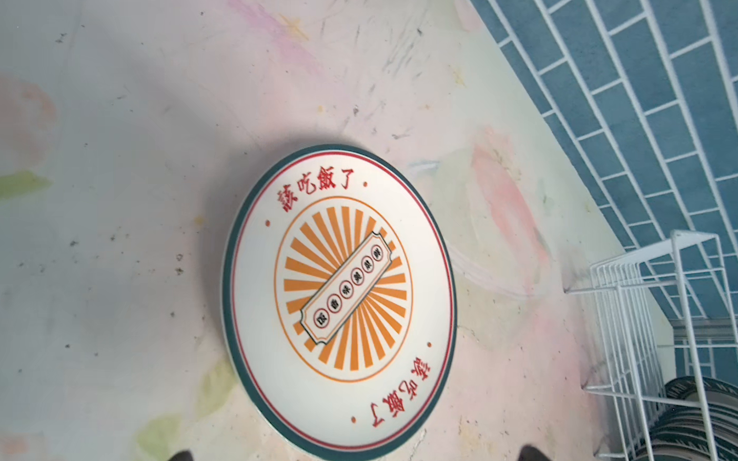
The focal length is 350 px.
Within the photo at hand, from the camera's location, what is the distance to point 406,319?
0.863 ft

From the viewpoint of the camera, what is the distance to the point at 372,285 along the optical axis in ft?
0.82

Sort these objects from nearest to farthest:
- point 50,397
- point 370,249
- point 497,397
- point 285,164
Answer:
point 50,397, point 285,164, point 370,249, point 497,397

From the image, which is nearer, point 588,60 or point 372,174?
point 372,174

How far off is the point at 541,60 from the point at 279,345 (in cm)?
49.2

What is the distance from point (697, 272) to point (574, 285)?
410 millimetres

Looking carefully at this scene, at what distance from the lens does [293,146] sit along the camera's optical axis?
233 millimetres

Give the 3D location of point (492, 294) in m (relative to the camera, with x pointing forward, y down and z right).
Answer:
(0.347, 0.060, 0.119)

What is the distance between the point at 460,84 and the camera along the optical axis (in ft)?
1.27

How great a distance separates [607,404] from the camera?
1.565 feet

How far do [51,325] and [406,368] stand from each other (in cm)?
20.1

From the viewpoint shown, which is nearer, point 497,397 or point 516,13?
point 497,397

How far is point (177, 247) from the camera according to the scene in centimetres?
17.3

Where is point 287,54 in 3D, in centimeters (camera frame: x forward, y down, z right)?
(24.6, -10.9, -5.6)

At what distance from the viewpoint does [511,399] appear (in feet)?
1.09

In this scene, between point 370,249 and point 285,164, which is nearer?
point 285,164

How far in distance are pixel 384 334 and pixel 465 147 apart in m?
0.21

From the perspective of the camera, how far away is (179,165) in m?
0.18

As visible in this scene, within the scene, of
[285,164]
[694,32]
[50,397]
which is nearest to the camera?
[50,397]

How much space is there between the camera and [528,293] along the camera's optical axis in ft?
1.29

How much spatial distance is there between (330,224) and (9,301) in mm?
158

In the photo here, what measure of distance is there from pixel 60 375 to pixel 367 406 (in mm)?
158

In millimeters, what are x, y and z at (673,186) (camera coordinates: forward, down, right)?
(575, -60, 467)
